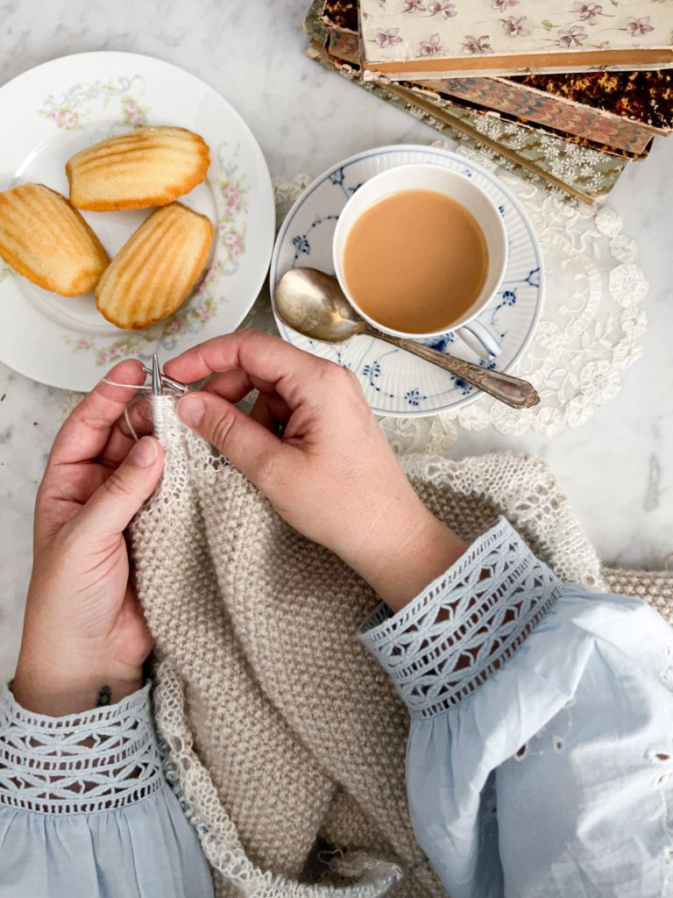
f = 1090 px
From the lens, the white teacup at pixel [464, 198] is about 544 mm away.
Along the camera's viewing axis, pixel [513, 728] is 451 mm out.
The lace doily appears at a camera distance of 582 mm.
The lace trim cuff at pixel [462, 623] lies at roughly 481 mm from the camera.
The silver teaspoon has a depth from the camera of 555 mm.
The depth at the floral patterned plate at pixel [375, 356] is 564 mm.
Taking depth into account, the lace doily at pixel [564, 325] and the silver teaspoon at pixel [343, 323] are 121 mm apart.
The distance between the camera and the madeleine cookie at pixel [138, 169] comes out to 553 mm.
